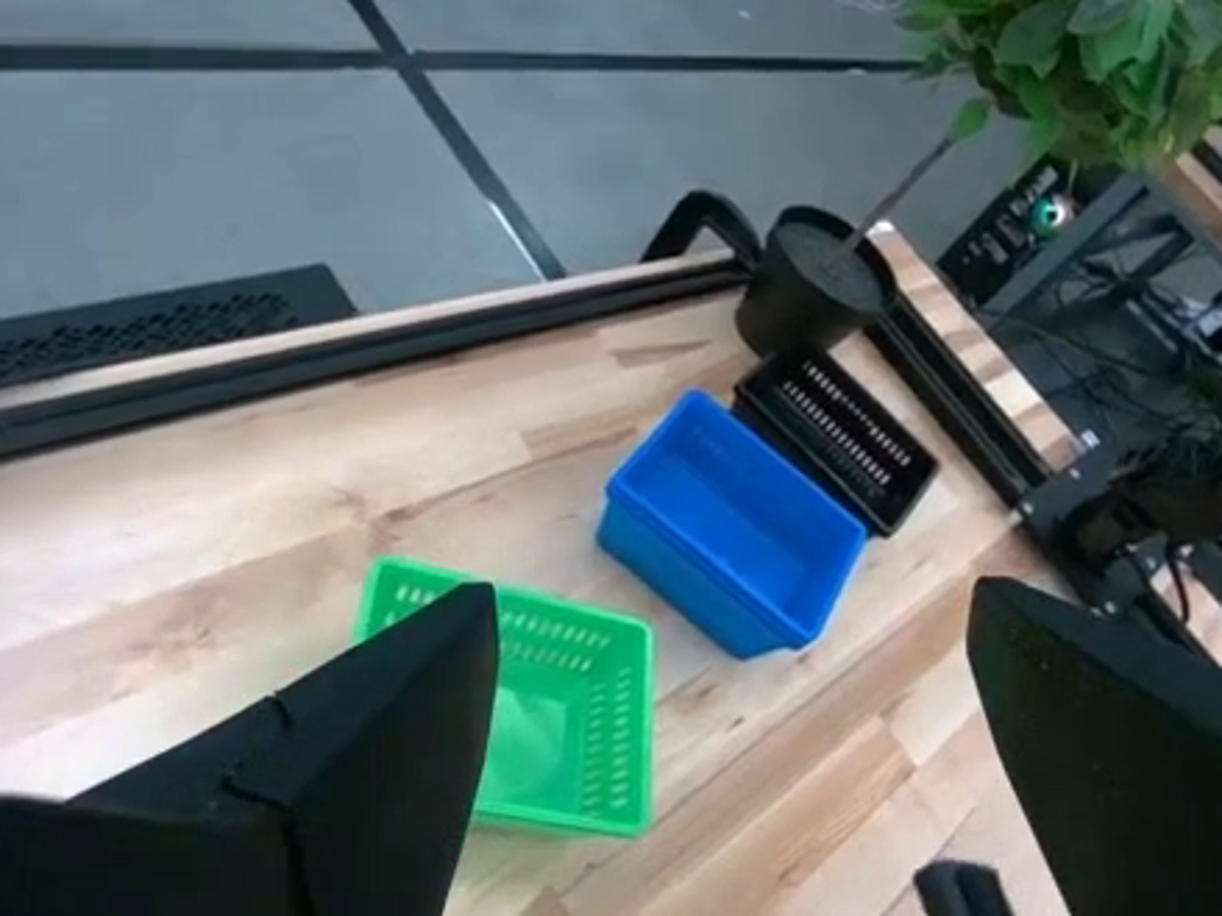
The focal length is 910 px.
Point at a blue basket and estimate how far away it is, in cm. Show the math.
Pixel: (727, 527)
Edge pixels: (675, 604), (791, 465)
Size in pixels = √((791 - 675)² + (604 - 465)²) = 181 px
Actual size ≈ 12.5 cm
Distance from the camera = focal length × actual size / size in pixels = 910 × 12.5 / 181 = 62.8 cm
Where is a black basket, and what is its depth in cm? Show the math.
Pixel: (805, 405)
Edge pixels: (758, 366), (918, 500)
Size in pixels = √((918 - 758)² + (500 - 366)²) = 209 px
Actual size ≈ 16.0 cm
Distance from the camera = focal length × actual size / size in pixels = 910 × 16.0 / 209 = 69.7 cm
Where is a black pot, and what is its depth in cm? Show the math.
Pixel: (819, 290)
Edge pixels: (757, 269), (876, 317)
Size in pixels = √((876 - 757)² + (317 - 269)²) = 128 px
Actual size ≈ 10.3 cm
Distance from the camera = focal length × actual size / size in pixels = 910 × 10.3 / 128 = 73.2 cm
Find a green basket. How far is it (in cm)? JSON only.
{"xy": [572, 736], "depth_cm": 49.6}
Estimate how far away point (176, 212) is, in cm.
156.4
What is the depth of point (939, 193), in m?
3.127
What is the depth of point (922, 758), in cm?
61.6
